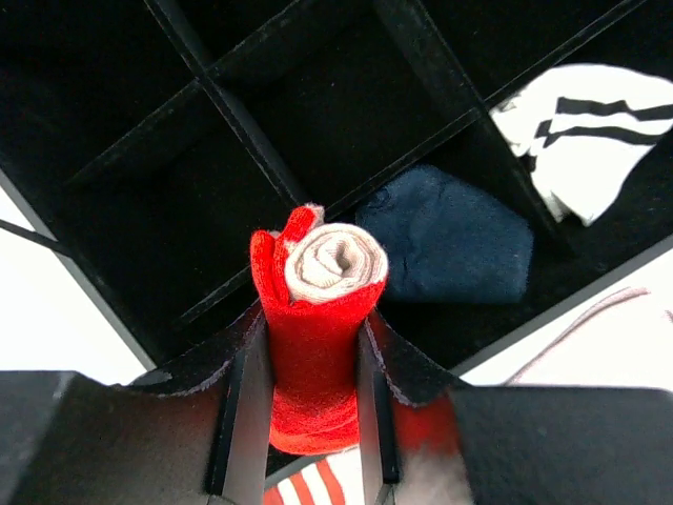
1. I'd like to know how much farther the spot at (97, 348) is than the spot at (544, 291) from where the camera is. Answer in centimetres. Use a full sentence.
The camera's distance to the spot at (97, 348) is greater than its distance to the spot at (544, 291) by 9.0 centimetres.
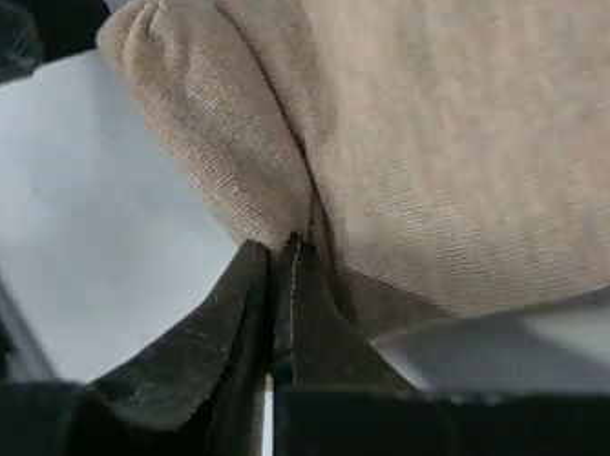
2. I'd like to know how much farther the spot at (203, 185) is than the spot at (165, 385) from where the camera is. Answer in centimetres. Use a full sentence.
The camera's distance to the spot at (203, 185) is greater than its distance to the spot at (165, 385) by 6.9 centimetres.
